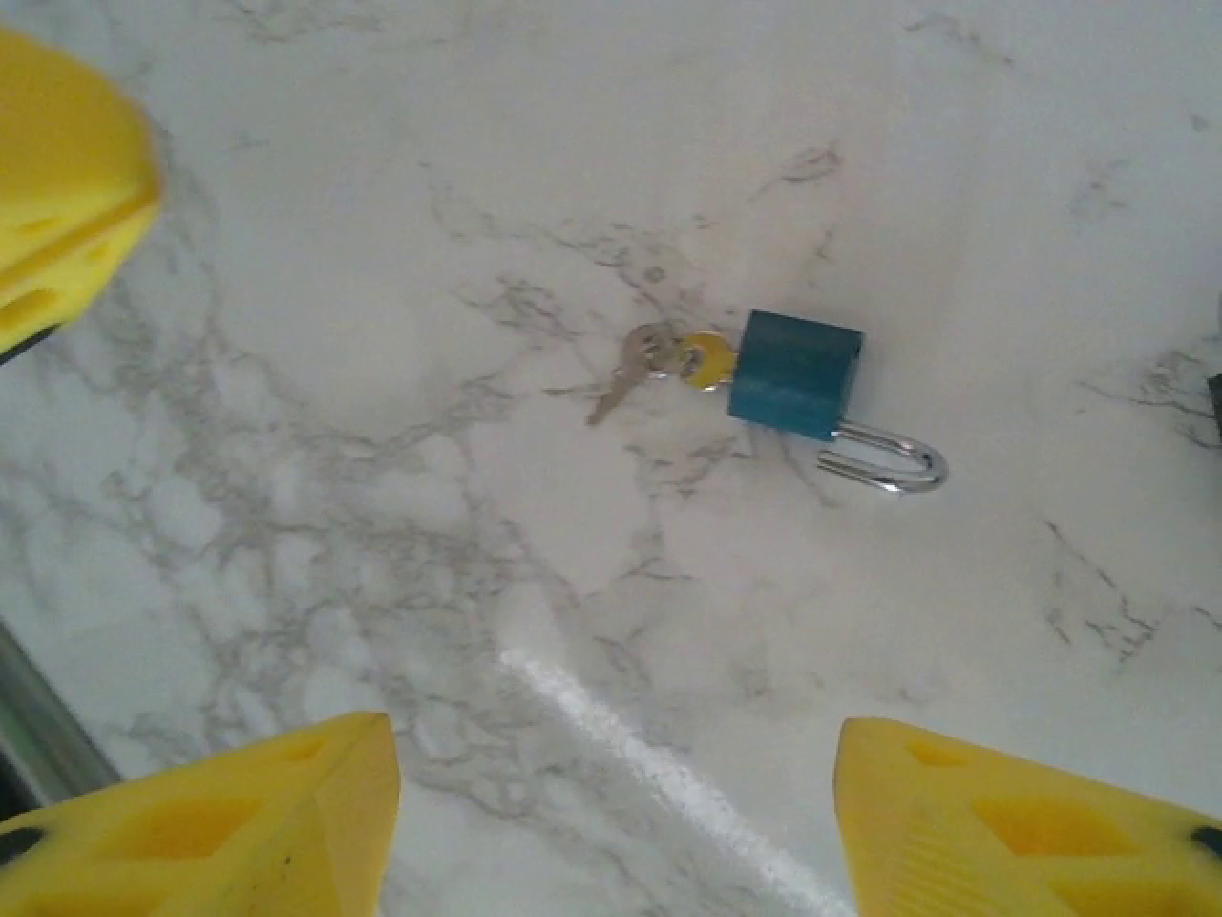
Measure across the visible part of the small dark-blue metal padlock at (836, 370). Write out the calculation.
Actual size ≈ 2.4 cm
Opposite edges: (800, 433), (859, 332)
Size in pixels = √((859 − 800)² + (433 − 332)²) = 117 px
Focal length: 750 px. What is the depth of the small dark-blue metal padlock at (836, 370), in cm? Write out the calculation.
Distance from the camera = focal length × actual size / size in pixels = 750 × 2.4 / 117 = 15.4 cm
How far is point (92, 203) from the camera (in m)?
0.089
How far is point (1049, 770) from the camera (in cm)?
7.5
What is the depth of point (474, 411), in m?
0.209
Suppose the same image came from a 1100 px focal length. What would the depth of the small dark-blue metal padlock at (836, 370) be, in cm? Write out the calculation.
Distance from the camera = focal length × actual size / size in pixels = 1100 × 2.4 / 117 = 22.6 cm
